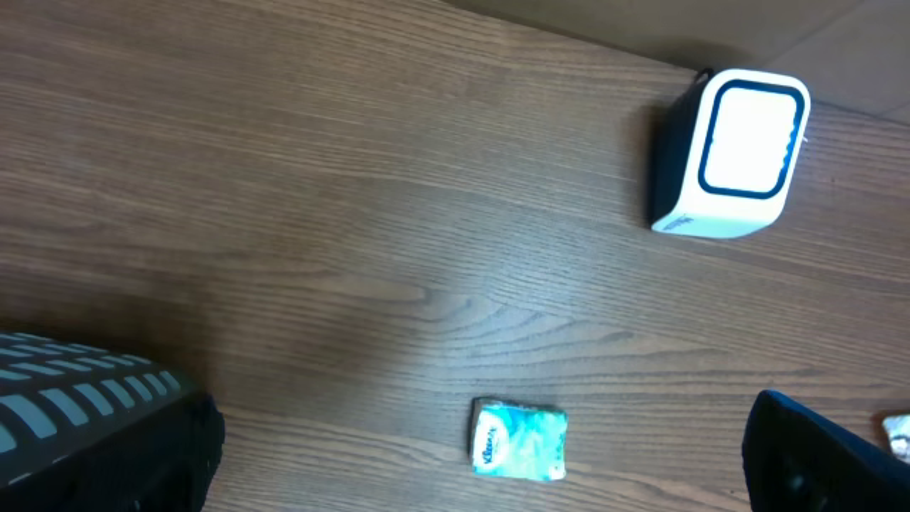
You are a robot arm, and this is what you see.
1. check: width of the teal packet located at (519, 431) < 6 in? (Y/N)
Y
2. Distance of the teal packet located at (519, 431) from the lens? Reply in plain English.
The camera sees the teal packet located at (519, 431) at a depth of 0.363 m.
